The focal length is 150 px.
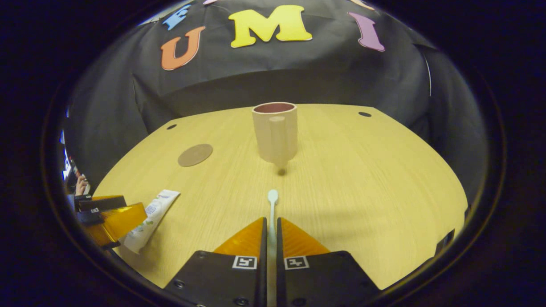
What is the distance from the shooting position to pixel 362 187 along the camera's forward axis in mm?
190

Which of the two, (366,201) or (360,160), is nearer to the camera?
(366,201)

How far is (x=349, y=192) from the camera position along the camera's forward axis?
18.7cm

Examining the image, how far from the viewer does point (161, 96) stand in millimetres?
580

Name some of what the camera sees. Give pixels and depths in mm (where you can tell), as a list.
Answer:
- beige cup [275,132]: 190 mm
- coaster [195,155]: 314 mm
- white toothbrush [272,203]: 178 mm
- toothpaste [152,212]

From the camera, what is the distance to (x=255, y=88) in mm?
568

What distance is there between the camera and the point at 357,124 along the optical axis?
381 mm

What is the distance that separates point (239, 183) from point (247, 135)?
0.18m

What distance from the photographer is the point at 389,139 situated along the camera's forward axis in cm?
29.8

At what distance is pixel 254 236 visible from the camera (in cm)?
10.5

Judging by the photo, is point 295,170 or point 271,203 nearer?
point 271,203

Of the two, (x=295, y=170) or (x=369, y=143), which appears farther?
(x=369, y=143)

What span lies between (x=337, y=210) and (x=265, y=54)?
0.66 meters

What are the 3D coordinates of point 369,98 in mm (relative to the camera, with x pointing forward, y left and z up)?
(519, -461, 308)

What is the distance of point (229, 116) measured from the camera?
524mm

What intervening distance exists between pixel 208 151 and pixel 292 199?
0.784ft

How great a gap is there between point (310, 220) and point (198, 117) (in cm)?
65.4

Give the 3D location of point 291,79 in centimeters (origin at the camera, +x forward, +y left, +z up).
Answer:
(52.9, -8.0, 35.7)
